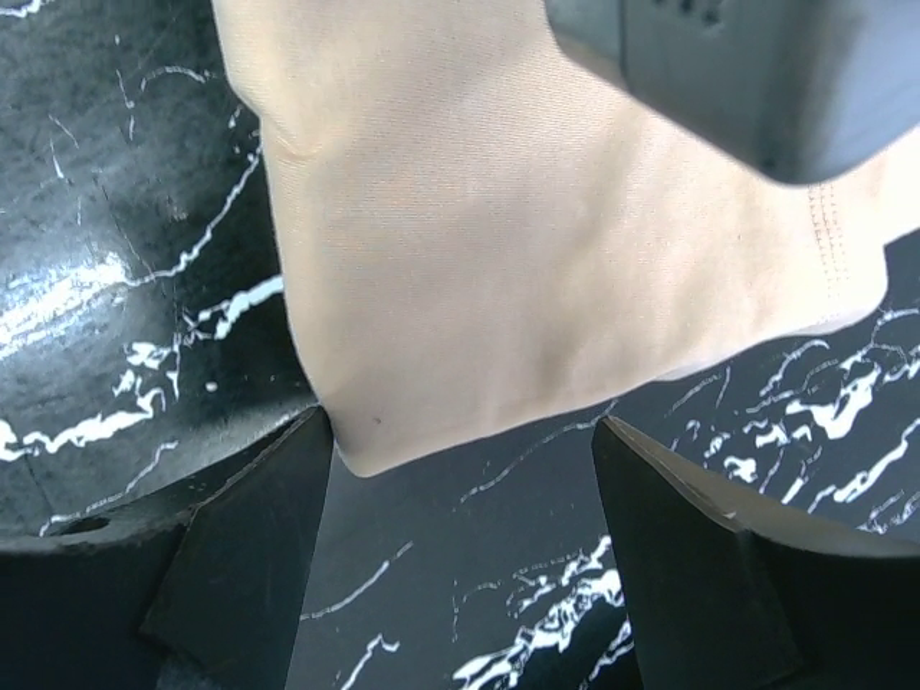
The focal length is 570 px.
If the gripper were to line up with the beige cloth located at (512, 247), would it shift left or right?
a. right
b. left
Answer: a
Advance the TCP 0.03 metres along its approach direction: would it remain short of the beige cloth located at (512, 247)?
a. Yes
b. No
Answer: a
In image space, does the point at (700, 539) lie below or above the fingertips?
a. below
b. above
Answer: a
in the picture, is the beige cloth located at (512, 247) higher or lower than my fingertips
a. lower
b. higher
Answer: b
